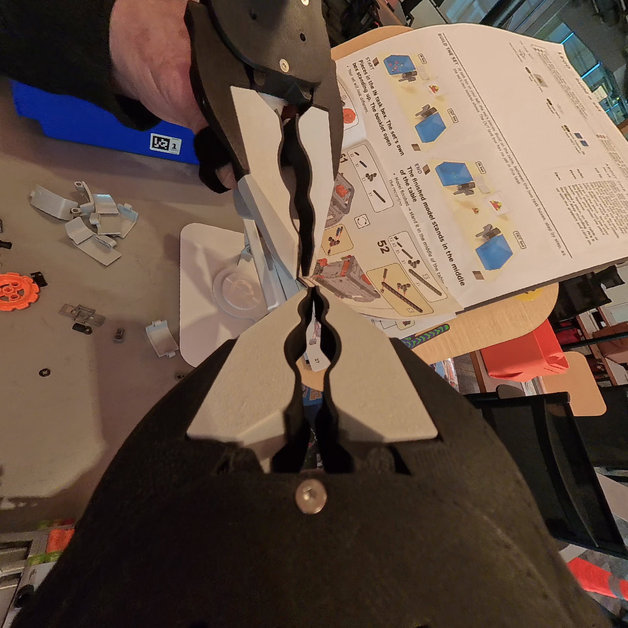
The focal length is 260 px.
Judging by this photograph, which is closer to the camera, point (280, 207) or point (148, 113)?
point (280, 207)

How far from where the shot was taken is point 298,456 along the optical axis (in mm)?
306

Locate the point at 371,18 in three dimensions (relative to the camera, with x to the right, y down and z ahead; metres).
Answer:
(0.769, -3.962, 3.529)

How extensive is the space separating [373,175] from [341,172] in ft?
0.097

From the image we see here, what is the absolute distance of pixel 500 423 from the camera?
1.078 metres

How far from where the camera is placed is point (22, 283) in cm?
26.7

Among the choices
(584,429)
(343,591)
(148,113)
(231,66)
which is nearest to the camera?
(343,591)

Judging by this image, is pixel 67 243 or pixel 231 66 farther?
pixel 67 243

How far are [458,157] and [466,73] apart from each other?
0.312 ft

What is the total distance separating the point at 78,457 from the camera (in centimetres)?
25.1

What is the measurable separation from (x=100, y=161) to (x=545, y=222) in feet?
1.722

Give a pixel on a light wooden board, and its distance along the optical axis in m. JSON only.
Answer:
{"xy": [493, 322], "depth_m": 0.212}

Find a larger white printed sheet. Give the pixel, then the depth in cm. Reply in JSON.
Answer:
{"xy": [510, 135], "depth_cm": 23.7}

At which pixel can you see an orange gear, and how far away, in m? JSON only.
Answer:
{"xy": [15, 292], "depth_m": 0.264}

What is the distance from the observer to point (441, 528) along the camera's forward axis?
1.80 inches

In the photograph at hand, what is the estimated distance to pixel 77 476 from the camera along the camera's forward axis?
0.808 feet

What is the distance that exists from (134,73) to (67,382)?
27.8 cm

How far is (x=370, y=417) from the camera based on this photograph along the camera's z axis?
0.068 m

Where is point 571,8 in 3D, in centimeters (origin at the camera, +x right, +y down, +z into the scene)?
(440.6, -522.4, 451.2)

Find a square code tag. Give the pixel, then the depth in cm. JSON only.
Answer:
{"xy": [162, 143], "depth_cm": 39.2}

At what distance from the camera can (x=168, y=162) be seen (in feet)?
1.391
